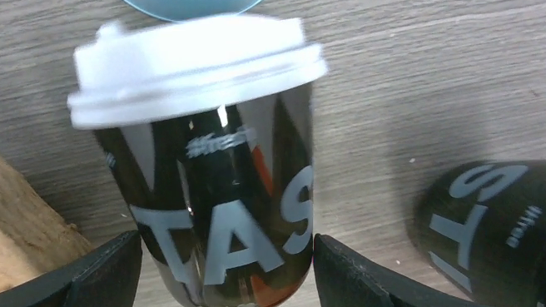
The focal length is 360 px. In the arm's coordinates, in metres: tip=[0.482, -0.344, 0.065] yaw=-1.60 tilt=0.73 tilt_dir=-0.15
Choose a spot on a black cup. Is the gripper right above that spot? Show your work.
Black cup: at (498, 230)
Where the gripper would land: (226, 242)
Offset right in the picture ≈ 0.097 m
Offset up in the picture ≈ 0.009 m
Picture right, in the arm's axes = (cos(yaw), sin(yaw)) = (cos(-1.60), sin(-1.60)) = (-0.029, -1.000)
Picture up, in the arm's axes = (-sin(yaw), cos(yaw)) = (1.000, -0.029)
Move = offset right * picture right + offset up * picture up = 0.097 * (-0.029, -1.000) + 0.009 * (1.000, -0.029) = (0.006, -0.097) m
New position = tip + move = (0.482, -0.344) + (0.006, -0.097) = (0.488, -0.441) m
Length of the move = sqrt(0.006^2 + (-0.097)^2) = 0.097 m
Lined up (within 0.02 m)? 0.097 >= 0.02, so no
